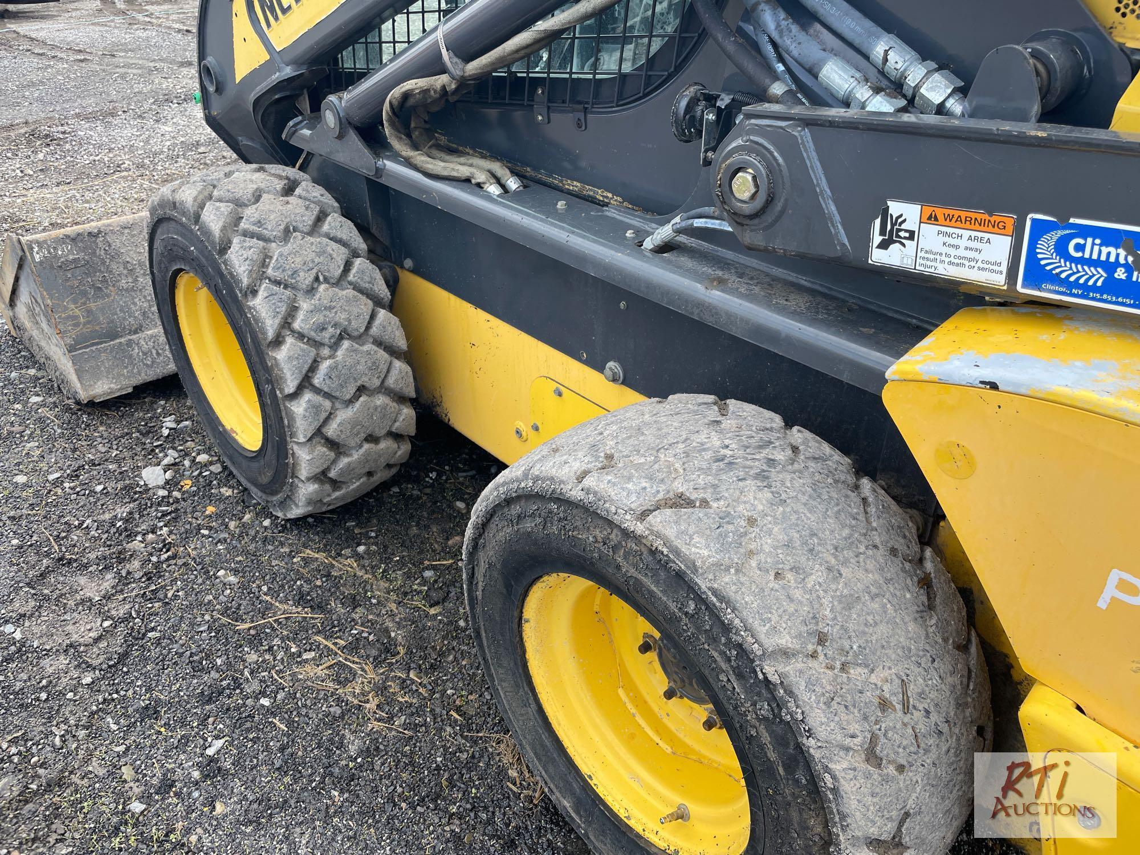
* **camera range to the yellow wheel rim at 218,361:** 105.1 in
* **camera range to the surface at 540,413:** 85.8 in
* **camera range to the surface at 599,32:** 76.5 in
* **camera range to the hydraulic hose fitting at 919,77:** 60.3 in
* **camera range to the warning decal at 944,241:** 57.0 in
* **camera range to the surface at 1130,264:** 52.4 in
